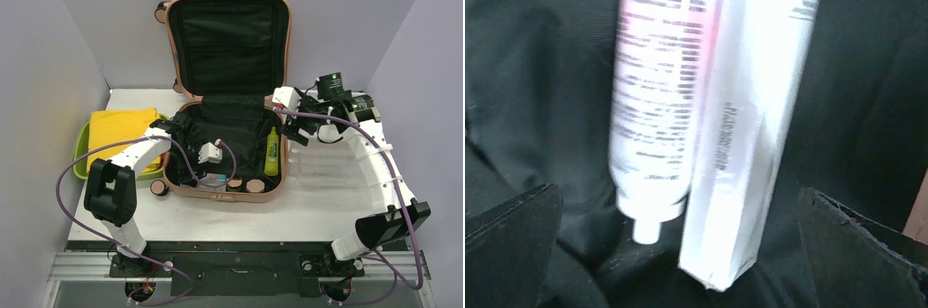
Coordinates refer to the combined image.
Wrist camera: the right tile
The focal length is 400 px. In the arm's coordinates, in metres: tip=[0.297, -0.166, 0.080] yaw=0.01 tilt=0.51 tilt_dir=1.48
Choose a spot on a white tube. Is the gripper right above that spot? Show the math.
White tube: pixel (658, 89)
Going straight down, the gripper lands at: (677, 164)
Offset right in the picture ≈ -0.008 m
Offset up in the picture ≈ 0.033 m
Picture right, in the arm's axes = (cos(yaw), sin(yaw)) = (cos(0.01), sin(0.01)) = (1.000, 0.010)
Picture up, in the arm's axes = (-sin(yaw), cos(yaw)) = (-0.010, 1.000)
Move = offset right × picture right + offset up × picture up = -0.008 × (1.000, 0.010) + 0.033 × (-0.010, 1.000) = (-0.008, 0.033) m
New position = tip + move = (0.297, -0.166) + (-0.008, 0.033) = (0.289, -0.133) m
Length of the move = √((-0.008)² + 0.033²) = 0.034 m
Lined up (within 0.02 m)? 0.034 ≥ 0.02, so no
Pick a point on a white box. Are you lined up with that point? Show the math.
White box: pixel (747, 127)
Going straight down, the gripper lands at: (677, 164)
Offset right in the picture ≈ 0.028 m
Offset up in the picture ≈ 0.019 m
Picture right, in the arm's axes = (cos(yaw), sin(yaw)) = (cos(0.01), sin(0.01)) = (1.000, 0.010)
Picture up, in the arm's axes = (-sin(yaw), cos(yaw)) = (-0.010, 1.000)
Move = offset right × picture right + offset up × picture up = 0.028 × (1.000, 0.010) + 0.019 × (-0.010, 1.000) = (0.028, 0.019) m
New position = tip + move = (0.297, -0.166) + (0.028, 0.019) = (0.325, -0.147) m
Length of the move = √(0.028² + 0.019²) = 0.034 m
Lined up (within 0.02 m)? 0.034 ≥ 0.02, so no
